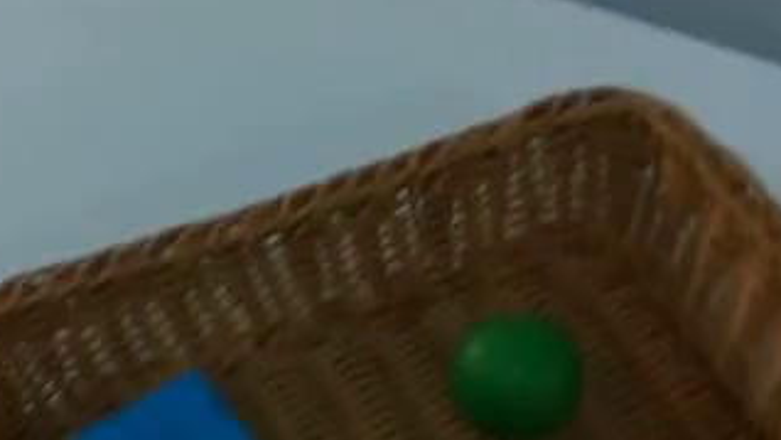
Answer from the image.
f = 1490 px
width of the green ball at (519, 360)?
Roughly 0.043 metres
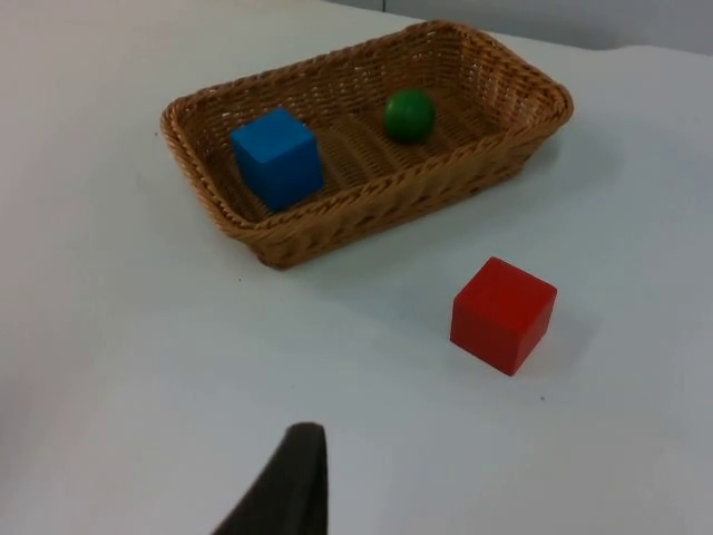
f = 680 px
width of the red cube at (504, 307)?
Roughly 0.065 metres
